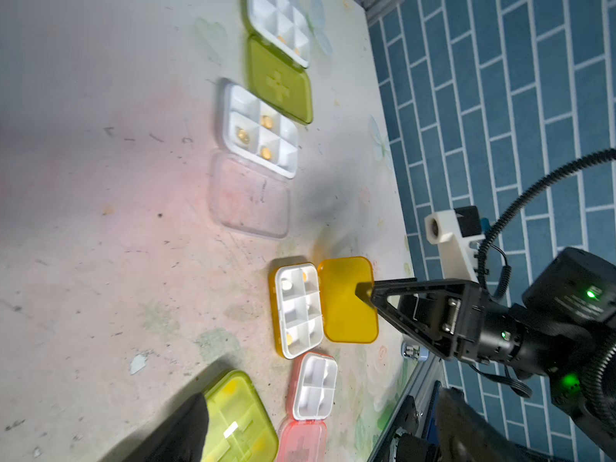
[request] From the wrist camera, does the green lid show up left or right of the gripper?
[reply] left
[request] What is the distance that the fingertips are from the white tray at (x=246, y=108)? Use centimeters.
[reply] 27.0
[request] Vertical offset of the green lid w.r.t. gripper axis, end-effector frame. Use centimeters.
[reply] 11.4 up
[request] What is the forward (approach-axis) distance from the jaw tips to the green lid? Use centimeters.
[reply] 30.1
